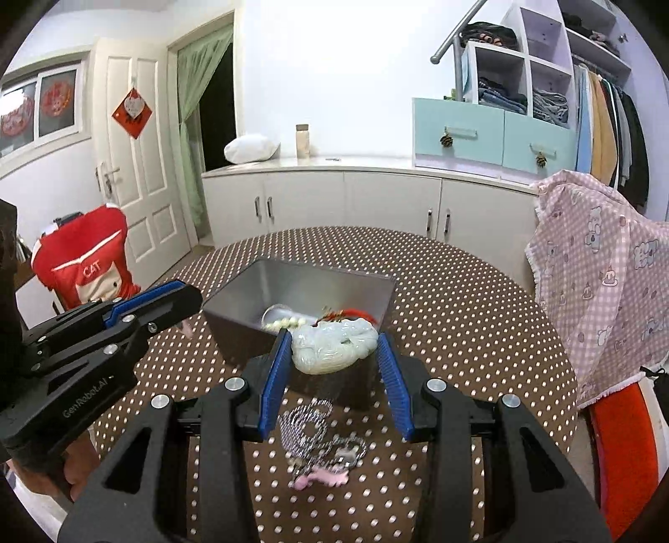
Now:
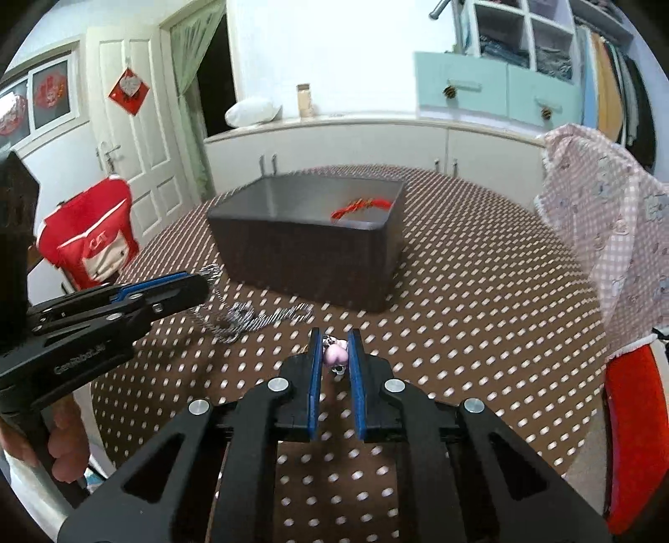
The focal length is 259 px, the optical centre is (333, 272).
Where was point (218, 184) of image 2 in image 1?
[213, 220]
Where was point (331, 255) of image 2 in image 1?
hidden
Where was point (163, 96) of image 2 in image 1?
[165, 121]
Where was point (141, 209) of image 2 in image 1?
[135, 235]
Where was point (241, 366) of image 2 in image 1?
hidden
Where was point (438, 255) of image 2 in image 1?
[423, 345]
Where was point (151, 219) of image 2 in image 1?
[145, 247]
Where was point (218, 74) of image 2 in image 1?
[220, 103]
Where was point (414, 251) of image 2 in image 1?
[400, 340]
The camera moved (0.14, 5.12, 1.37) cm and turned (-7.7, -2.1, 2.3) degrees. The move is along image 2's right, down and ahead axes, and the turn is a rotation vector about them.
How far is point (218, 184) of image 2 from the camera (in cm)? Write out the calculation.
Match in image 1: (213, 220)
Lens distortion: too large to triangulate
Depth ≈ 123.8 cm
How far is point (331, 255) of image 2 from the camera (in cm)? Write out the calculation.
Match in image 1: hidden, so can't triangulate
Depth ≈ 15.7 cm
